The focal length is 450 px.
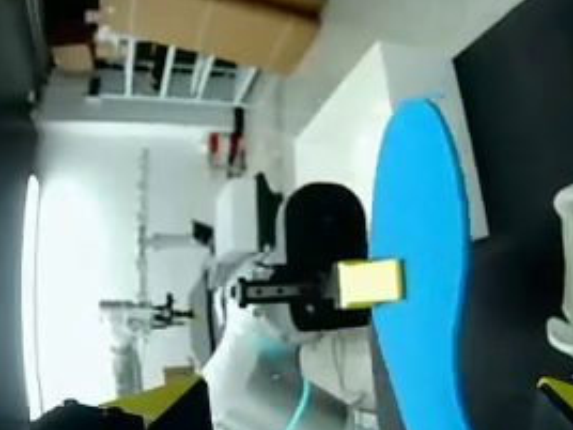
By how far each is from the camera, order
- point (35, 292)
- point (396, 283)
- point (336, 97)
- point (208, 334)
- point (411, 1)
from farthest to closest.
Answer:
point (35, 292) → point (208, 334) → point (411, 1) → point (336, 97) → point (396, 283)

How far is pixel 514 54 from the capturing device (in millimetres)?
548

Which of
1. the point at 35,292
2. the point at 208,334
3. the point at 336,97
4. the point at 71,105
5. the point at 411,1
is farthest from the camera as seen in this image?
the point at 71,105

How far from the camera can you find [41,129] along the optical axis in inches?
183.51

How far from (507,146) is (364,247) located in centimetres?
34.8

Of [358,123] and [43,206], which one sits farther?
[43,206]

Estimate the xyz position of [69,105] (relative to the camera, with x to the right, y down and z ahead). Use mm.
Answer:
(-2571, -1245, 4758)

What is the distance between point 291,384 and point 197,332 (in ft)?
10.289

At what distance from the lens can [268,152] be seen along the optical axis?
4.473 m

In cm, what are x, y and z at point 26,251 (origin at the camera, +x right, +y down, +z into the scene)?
(-285.8, 36.2, 434.8)

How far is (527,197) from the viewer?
0.531m

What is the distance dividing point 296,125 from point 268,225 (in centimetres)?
203.6

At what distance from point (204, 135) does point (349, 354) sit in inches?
131.10

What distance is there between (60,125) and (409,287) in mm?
5352

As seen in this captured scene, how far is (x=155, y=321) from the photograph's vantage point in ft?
5.601

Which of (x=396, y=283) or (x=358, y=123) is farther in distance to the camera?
(x=358, y=123)

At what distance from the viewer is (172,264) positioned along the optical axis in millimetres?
4505

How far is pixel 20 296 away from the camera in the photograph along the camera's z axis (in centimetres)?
424.0

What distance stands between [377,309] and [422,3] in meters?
2.225

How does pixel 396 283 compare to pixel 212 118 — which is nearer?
pixel 396 283

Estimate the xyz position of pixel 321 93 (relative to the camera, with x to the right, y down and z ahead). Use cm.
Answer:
(24.0, -89.7, 325.3)

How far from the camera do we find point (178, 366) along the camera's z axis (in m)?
4.258

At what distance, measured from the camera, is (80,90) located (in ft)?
15.783
